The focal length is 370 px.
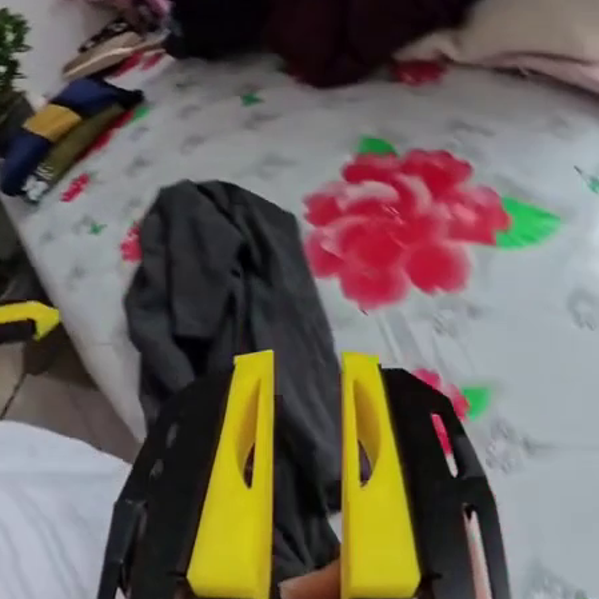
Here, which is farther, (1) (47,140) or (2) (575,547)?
(1) (47,140)

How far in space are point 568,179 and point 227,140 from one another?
1.709 ft

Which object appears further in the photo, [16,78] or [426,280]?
[16,78]

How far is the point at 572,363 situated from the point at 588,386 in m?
0.025

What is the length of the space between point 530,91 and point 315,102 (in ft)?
1.114

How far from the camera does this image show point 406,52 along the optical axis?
553 millimetres

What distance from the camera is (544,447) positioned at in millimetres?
258

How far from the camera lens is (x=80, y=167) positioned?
0.827 m

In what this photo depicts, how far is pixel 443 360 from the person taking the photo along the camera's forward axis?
12.62 inches

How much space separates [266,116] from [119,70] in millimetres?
884

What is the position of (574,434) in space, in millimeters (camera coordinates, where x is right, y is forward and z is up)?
(236, 254, -103)

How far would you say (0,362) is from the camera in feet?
5.660

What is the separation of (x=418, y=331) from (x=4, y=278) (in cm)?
174.5

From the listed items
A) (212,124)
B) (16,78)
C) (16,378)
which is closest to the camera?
(212,124)

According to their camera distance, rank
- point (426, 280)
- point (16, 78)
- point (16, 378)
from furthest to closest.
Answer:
point (16, 378), point (16, 78), point (426, 280)

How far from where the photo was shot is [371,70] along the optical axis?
58.1 cm

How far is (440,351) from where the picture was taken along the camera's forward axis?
325 mm

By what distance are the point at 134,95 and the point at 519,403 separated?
1.044 m

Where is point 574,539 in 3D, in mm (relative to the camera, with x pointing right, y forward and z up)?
(235, 219, -187)

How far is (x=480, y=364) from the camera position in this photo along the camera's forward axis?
1.012 feet

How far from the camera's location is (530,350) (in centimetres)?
29.9

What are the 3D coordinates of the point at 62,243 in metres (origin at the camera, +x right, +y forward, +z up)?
(-0.487, 0.684, 0.132)

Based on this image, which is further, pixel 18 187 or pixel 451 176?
pixel 18 187
